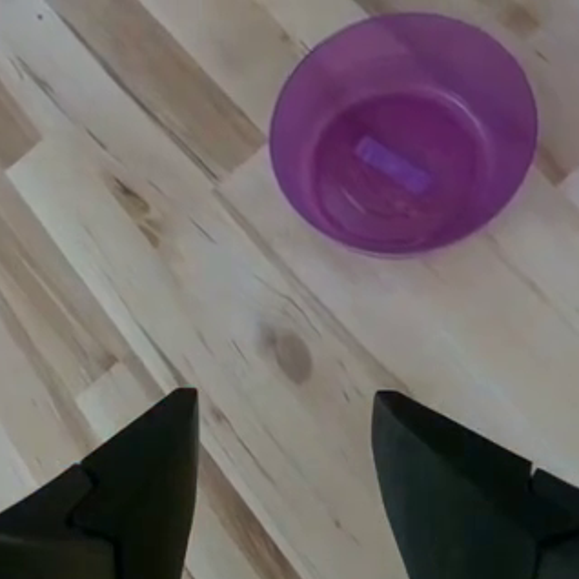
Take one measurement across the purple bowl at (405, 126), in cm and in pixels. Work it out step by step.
Real size ≈ 12.1 cm
Edge pixels: (270, 132), (536, 132)
Apparent size = 536 − 270 = 266 px
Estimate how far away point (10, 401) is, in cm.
33.7
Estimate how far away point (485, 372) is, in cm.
28.4
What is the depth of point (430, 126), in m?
0.308
